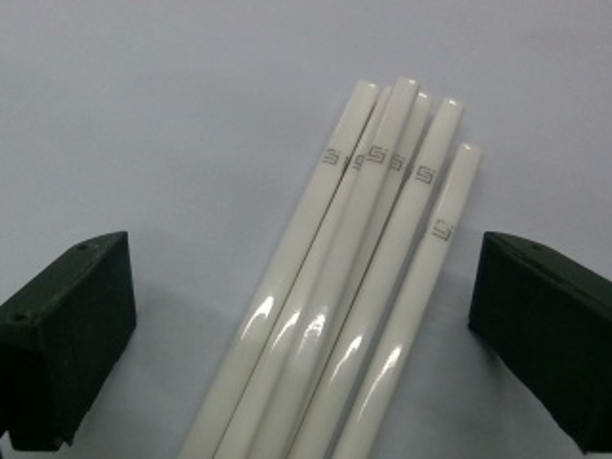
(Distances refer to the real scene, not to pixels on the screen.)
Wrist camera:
Measure how far point x=524, y=100 and point x=601, y=324 are from each other. Tell me briefly.
Straight line: 9.7cm.

Point x=389, y=62 is how far from the camera? Answer in a sentence.
That's 14.3cm.

So which is further, point x=448, y=136 or point x=601, y=324? Answer in a sentence.
The more distant is point x=448, y=136.

Is point x=345, y=335 more distant from the camera than 3.8cm? Return a boolean.
true

Point x=524, y=100 or point x=322, y=167: which one is nearer the camera? Tell me briefly.
Going with point x=322, y=167.

